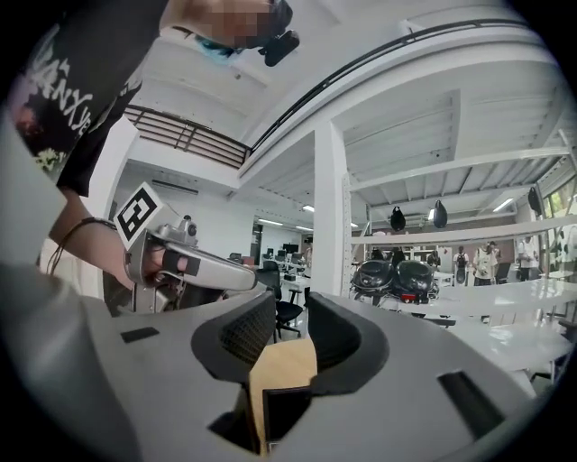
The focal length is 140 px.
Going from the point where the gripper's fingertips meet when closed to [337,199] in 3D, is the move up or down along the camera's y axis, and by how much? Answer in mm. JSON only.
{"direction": "up", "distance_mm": 280}

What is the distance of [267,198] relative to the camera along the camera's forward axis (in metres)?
3.912

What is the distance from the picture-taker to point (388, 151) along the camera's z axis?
1.706 meters

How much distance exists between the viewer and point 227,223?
13.139ft

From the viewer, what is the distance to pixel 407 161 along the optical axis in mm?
1767

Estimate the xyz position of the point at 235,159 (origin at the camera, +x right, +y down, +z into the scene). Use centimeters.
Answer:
(-139.3, -178.7, 319.6)

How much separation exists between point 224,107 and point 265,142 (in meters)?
3.293

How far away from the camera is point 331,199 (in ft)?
3.513

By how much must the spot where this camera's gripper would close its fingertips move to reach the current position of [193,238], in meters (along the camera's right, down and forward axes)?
(-0.142, -0.036, 0.079)

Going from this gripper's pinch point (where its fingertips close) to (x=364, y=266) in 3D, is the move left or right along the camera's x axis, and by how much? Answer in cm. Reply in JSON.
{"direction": "right", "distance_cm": 59.7}

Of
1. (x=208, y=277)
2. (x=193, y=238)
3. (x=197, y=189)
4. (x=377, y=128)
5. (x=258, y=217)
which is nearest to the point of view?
(x=208, y=277)

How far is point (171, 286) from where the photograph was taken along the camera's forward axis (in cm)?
13.3

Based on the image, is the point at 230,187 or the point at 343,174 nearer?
the point at 343,174

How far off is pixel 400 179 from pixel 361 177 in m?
2.009

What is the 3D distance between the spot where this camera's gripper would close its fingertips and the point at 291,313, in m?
2.077

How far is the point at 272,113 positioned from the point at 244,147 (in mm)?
1329

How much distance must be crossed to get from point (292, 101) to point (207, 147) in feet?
8.102

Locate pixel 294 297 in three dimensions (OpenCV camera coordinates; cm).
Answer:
(9.0, 123.7, 227.6)

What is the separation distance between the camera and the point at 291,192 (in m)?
3.604

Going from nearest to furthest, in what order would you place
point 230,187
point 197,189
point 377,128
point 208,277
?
1. point 208,277
2. point 377,128
3. point 230,187
4. point 197,189

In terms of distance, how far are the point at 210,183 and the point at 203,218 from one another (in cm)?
113.7

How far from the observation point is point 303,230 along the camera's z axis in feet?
16.395

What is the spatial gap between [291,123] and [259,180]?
1420 mm

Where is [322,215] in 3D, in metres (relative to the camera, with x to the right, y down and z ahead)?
(0.275, -0.107, 1.116)

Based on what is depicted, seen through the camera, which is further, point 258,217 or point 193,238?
point 258,217

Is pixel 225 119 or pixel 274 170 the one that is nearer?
pixel 274 170

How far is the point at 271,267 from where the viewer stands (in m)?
2.309
